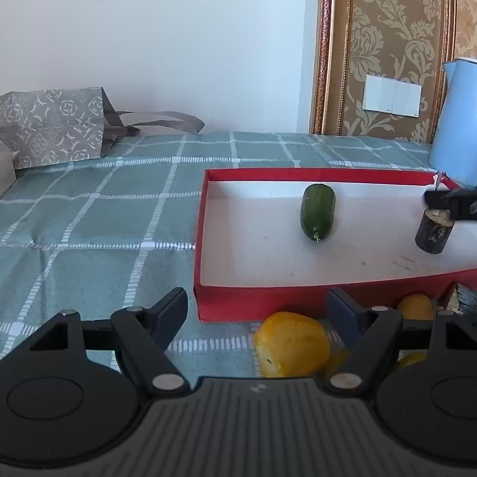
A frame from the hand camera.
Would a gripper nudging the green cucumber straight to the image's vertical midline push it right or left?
left
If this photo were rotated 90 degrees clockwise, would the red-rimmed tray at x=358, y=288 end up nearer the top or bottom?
bottom
